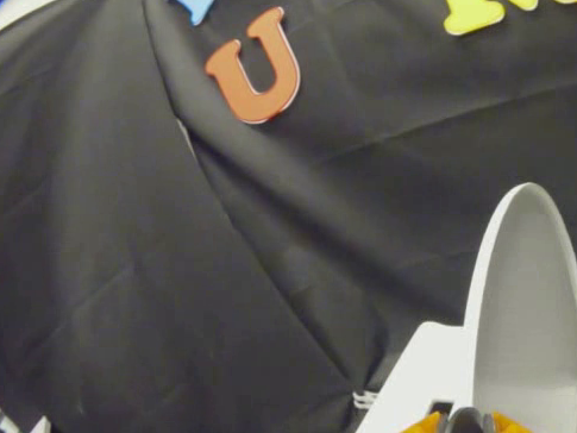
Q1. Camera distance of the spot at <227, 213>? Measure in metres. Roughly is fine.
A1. It's about 1.29 metres away.

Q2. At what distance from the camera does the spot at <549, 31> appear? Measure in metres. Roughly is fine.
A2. Approximately 0.57 metres.

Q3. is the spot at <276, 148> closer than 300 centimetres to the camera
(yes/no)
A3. yes

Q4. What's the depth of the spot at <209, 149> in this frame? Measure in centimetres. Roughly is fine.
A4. About 123 centimetres from the camera.

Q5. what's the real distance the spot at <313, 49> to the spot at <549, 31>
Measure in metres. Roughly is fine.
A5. Close to 0.57 metres.

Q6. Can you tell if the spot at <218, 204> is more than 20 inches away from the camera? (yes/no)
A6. yes

